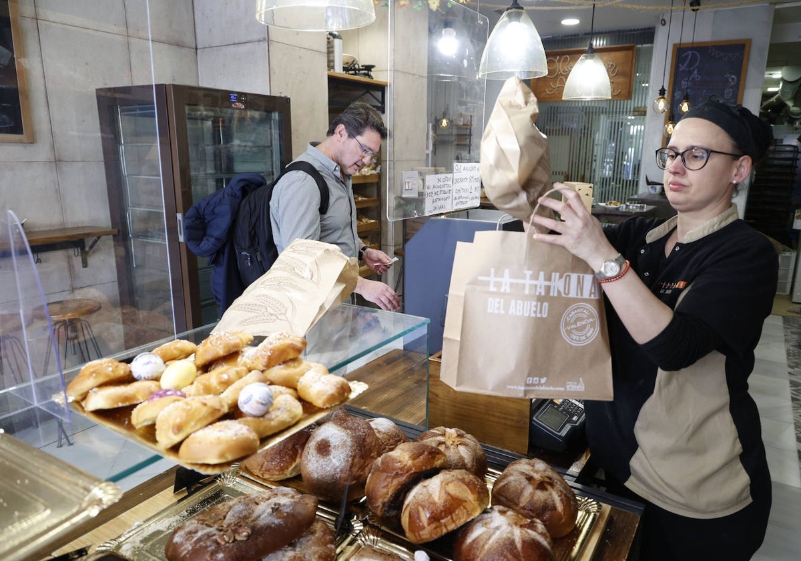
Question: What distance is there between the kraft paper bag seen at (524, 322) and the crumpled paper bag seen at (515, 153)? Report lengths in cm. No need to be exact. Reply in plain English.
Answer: Between the kraft paper bag seen at (524, 322) and the crumpled paper bag seen at (515, 153), the distance is 28cm.

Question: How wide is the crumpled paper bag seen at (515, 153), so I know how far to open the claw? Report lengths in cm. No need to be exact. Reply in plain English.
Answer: The crumpled paper bag seen at (515, 153) has a width of 11cm.

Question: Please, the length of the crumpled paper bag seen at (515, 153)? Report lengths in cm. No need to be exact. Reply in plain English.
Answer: The object referred to as the crumpled paper bag seen at (515, 153) is roughly 23cm long.

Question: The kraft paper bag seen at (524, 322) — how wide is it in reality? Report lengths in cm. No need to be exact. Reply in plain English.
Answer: The kraft paper bag seen at (524, 322) has a width of 30cm.

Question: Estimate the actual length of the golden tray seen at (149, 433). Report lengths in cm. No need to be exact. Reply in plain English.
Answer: At its longest, the golden tray seen at (149, 433) measures roughly 41cm.

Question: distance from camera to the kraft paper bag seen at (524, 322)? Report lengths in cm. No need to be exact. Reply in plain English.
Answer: The distance from the camera to the kraft paper bag seen at (524, 322) comes out to 120cm.

